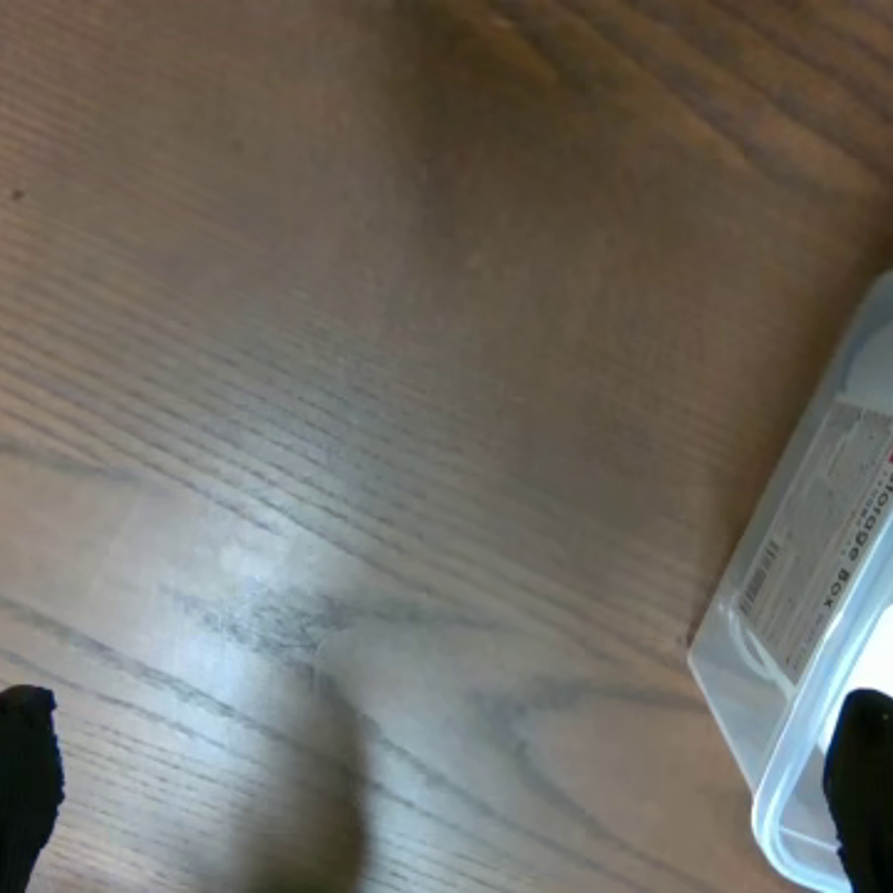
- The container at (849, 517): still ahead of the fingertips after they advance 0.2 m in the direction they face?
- No.
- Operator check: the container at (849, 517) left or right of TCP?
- Right.
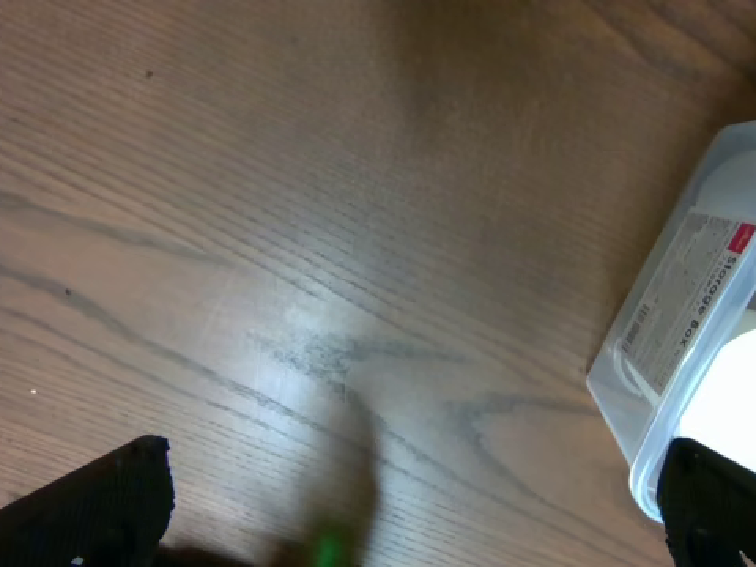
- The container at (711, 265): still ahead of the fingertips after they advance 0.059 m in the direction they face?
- Yes.
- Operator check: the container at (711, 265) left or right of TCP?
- Right.
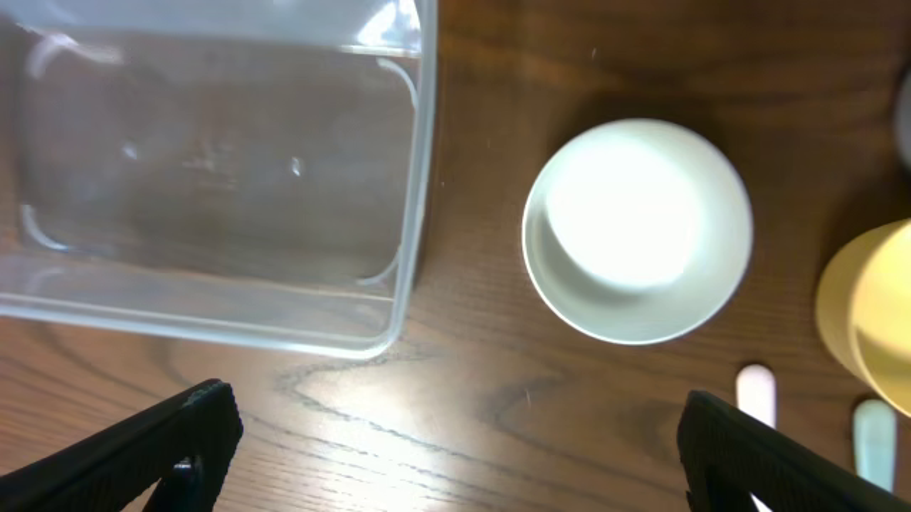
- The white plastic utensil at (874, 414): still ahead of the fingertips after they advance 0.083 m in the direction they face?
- Yes.
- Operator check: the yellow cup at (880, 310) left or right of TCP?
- Right.
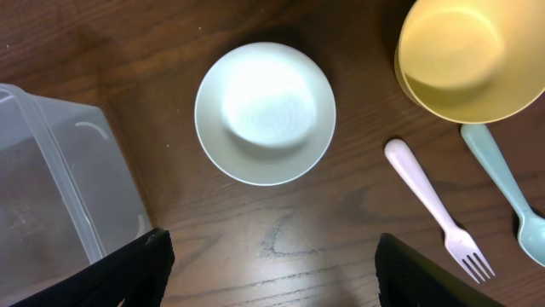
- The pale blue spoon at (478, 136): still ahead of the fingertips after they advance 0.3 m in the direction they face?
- No.
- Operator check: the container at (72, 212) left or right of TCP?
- Left.
